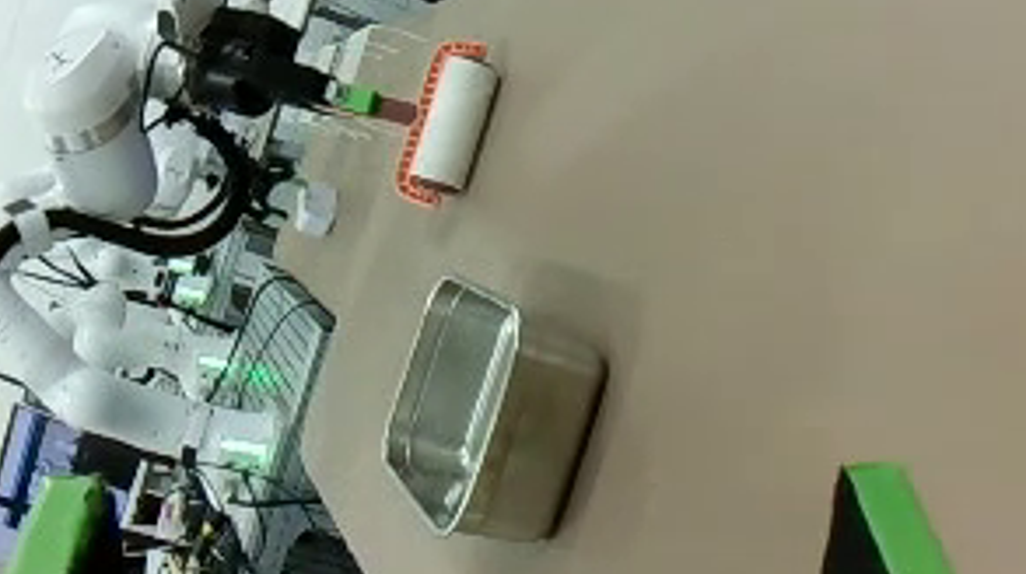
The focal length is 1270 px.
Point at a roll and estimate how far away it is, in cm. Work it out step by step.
Pixel: (467, 92)
Endpoints: (433, 188), (475, 62)
Span in pixels = sqrt((475 - 433)^2 + (188 - 62)^2) = 133 px
True span: about 10.4 cm
Distance from the camera = focal length * true span / span in pixels = 1270 * 10.4 / 133 = 99.3 cm
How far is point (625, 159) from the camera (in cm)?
71.5
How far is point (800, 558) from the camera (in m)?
0.44
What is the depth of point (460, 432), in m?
0.78
